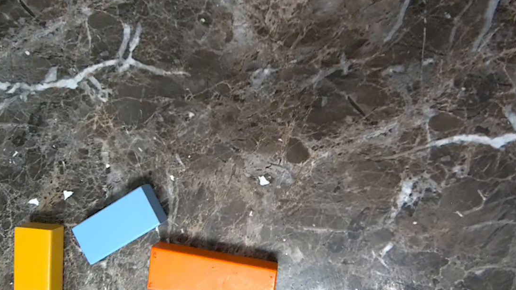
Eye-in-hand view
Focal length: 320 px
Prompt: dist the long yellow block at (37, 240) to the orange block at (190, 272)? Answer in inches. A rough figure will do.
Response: 4 inches

